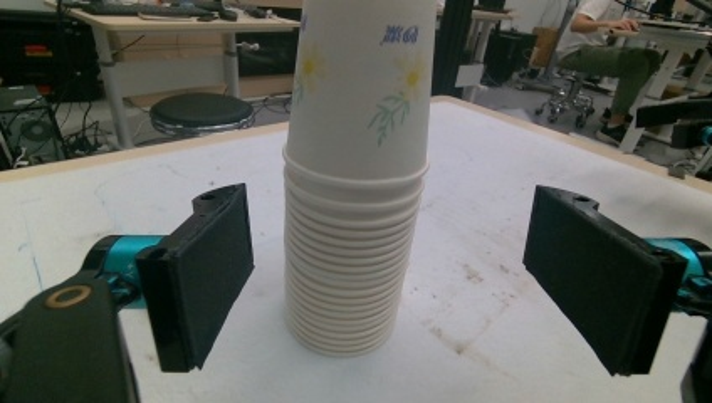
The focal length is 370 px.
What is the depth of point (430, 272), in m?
0.280
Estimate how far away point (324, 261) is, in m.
0.177
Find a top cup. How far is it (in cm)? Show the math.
Location: (356, 140)
Opposite edges: (294, 83), (429, 92)
Size in pixels = √((429 − 294)² + (92 − 83)²) = 135 px
True size ≈ 5.8 cm
Depth = focal length × true size ÷ size in pixels = 370 × 5.8 ÷ 135 = 15.9 cm
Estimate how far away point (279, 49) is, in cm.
262.9
